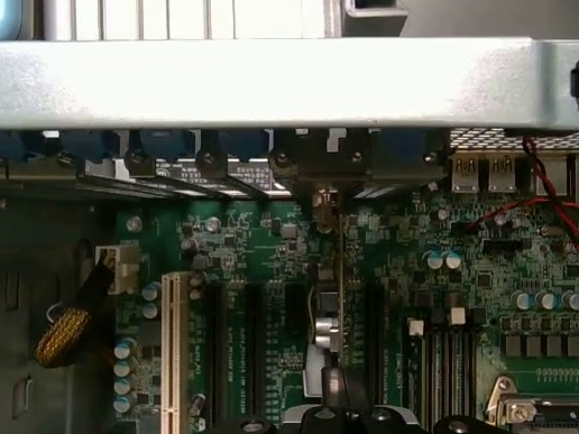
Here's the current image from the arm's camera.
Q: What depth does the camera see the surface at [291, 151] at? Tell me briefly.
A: Around 0.122 metres.
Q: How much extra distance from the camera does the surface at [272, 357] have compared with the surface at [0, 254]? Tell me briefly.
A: 0.066 metres farther.
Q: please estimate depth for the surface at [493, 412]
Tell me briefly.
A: Somewhere near 0.220 metres.
